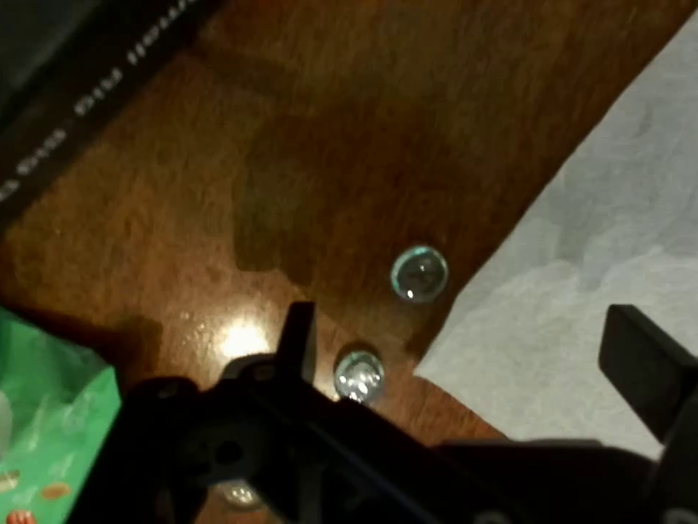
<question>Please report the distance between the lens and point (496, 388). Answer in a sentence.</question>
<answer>From where the picture was taken, point (496, 388) is about 0.198 m away.</answer>
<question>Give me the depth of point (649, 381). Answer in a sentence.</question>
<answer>The photo places point (649, 381) at a depth of 0.133 m.</answer>
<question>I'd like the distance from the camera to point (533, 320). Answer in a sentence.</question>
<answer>Seen from the camera, point (533, 320) lies at a depth of 0.192 m.</answer>
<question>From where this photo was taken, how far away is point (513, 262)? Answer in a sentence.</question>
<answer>The camera sees point (513, 262) at a depth of 0.186 m.</answer>
